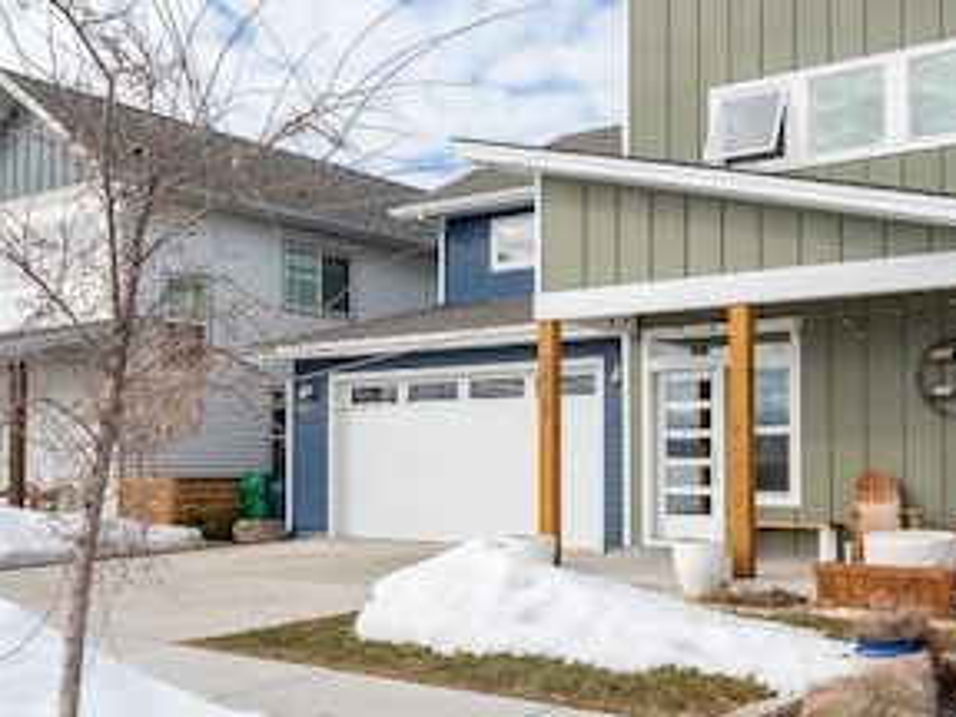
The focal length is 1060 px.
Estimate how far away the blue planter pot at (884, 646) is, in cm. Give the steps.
Edge pixels: (852, 648), (924, 648)
Physical size ≈ 37.3 cm
Apparent size = 924 - 852 = 72 px
Distance from the camera = focal length × physical size / apparent size = 1060 × 37.3 / 72 = 549.1 cm
